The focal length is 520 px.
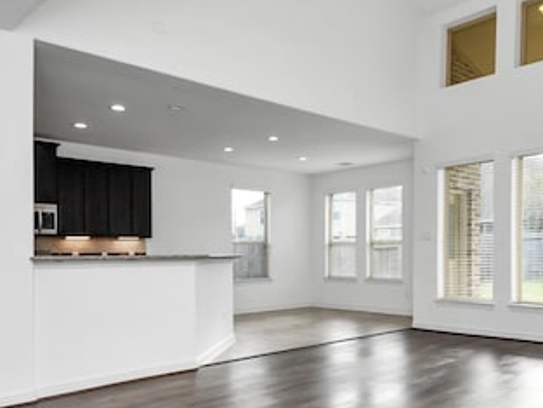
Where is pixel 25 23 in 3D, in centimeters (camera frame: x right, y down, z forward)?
(-171, -128, 432)

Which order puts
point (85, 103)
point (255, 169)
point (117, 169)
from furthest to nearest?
point (255, 169), point (117, 169), point (85, 103)

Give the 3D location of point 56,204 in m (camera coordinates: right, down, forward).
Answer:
(-2.82, 0.05, 7.77)

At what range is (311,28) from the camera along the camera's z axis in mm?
6096

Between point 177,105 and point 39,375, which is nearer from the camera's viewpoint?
point 39,375

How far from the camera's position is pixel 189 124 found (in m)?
6.78

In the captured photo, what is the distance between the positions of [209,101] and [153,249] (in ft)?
12.6

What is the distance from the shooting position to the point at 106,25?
4.64 metres

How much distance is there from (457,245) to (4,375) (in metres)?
5.30

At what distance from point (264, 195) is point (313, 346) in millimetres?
4832

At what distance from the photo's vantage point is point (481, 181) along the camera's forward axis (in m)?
6.60

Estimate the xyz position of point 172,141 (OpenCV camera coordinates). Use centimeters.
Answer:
(-132, -85, 788)

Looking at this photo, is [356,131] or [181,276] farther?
[356,131]

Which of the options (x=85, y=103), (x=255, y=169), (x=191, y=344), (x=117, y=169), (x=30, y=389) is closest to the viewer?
(x=30, y=389)

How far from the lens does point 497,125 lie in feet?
20.8

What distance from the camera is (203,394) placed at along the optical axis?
13.4 ft

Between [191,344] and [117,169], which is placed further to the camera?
[117,169]

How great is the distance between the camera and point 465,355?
5.10m

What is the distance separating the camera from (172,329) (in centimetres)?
502

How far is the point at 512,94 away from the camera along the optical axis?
20.4 feet

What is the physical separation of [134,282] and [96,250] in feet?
12.6

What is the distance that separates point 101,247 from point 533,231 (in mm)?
6240

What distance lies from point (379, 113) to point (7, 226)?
4.40 meters
